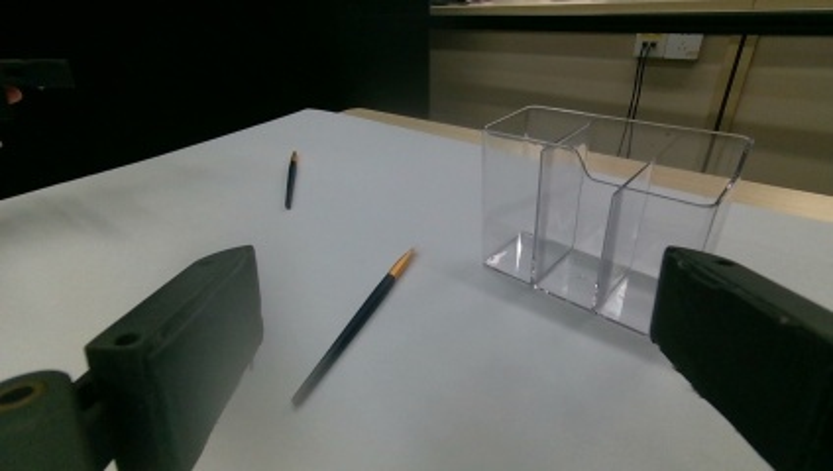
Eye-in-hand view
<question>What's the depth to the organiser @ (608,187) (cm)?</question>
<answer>21.2 cm</answer>
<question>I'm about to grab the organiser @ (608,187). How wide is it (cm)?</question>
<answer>12.7 cm</answer>
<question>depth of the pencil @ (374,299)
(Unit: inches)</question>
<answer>10.7 in</answer>
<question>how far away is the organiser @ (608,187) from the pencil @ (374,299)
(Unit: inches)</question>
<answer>5.9 in</answer>
